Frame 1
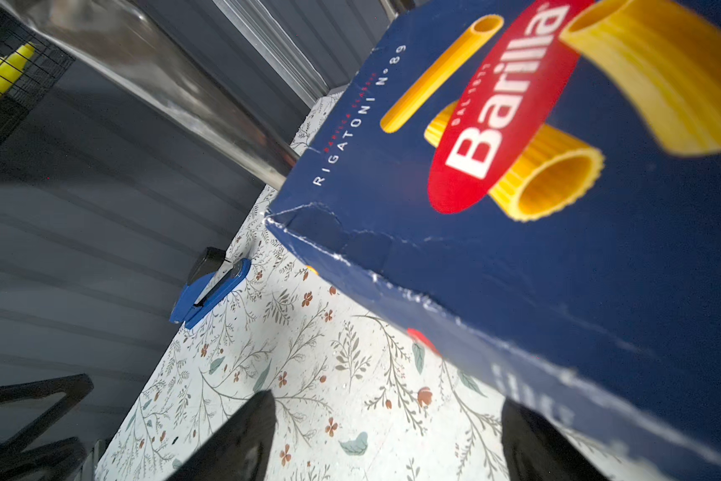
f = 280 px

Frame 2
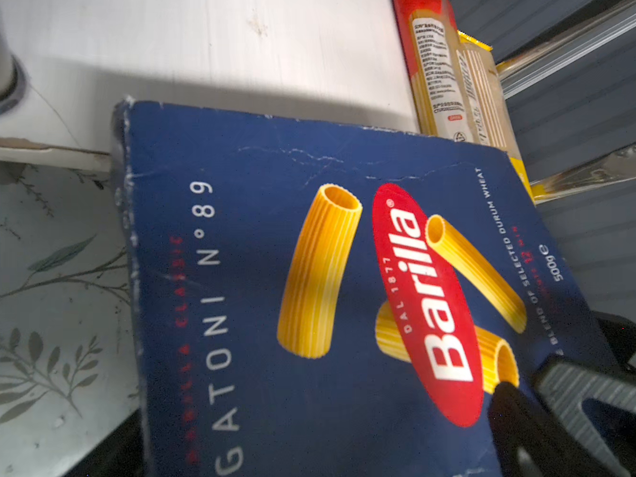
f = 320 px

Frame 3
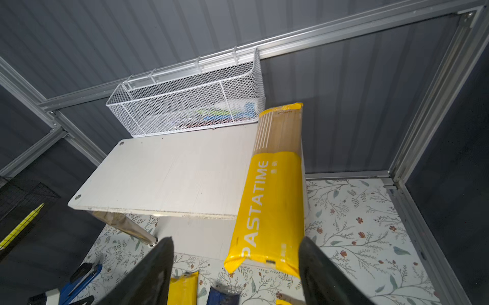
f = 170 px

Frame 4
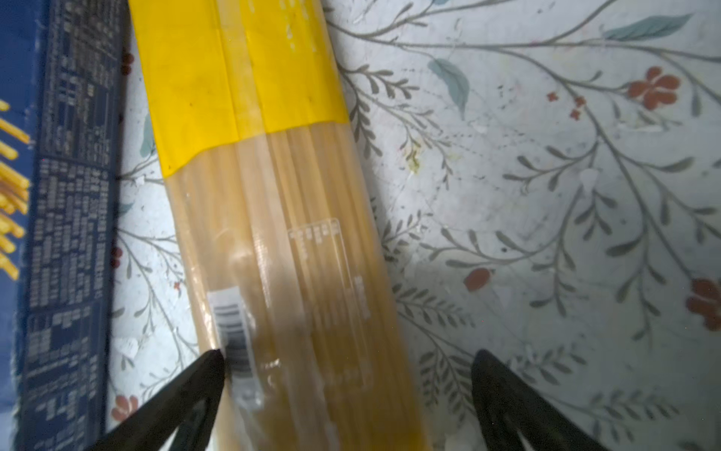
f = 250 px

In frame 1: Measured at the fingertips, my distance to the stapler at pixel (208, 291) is forty-four centimetres.
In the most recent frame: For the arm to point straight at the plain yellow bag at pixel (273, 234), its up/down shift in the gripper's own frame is four centimetres up.
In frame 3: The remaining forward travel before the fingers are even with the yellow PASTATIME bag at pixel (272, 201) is ten centimetres.
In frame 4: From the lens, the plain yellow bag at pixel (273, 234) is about nine centimetres away.
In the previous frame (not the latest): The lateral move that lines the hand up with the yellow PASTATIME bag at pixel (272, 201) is five centimetres right.
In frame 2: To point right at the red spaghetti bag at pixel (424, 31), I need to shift eight centimetres right and ten centimetres up.
